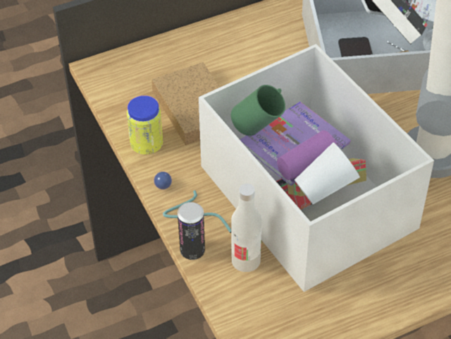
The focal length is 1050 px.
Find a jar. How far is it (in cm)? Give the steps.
Pixel: (144, 125)
Endpoints: (141, 96), (148, 153)
Apparent size = sqrt((148 - 141)^2 + (153 - 96)^2) = 57 px
Real size ≈ 13.2 cm
Depth = focal length * real size / apparent size = 1050 * 13.2 / 57 = 243.2 cm
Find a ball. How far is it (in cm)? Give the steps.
Pixel: (163, 180)
Endpoints: (153, 180), (171, 180)
Apparent size = 171 - 153 = 18 px
Real size ≈ 3.8 cm
Depth = focal length * real size / apparent size = 1050 * 3.8 / 18 = 221.7 cm
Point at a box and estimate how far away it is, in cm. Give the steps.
Pixel: (184, 98)
Endpoints: (167, 115), (217, 84)
Apparent size = sqrt((217 - 167)^2 + (115 - 84)^2) = 59 px
Real size ≈ 14.1 cm
Depth = focal length * real size / apparent size = 1050 * 14.1 / 59 = 250.9 cm
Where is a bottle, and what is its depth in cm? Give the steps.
Pixel: (246, 232)
Endpoints: (231, 227), (261, 227)
Apparent size = 261 - 231 = 30 px
Real size ≈ 5.8 cm
Depth = focal length * real size / apparent size = 1050 * 5.8 / 30 = 203.0 cm
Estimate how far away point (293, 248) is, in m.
2.077
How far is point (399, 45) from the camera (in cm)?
259.7
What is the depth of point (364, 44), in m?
2.589
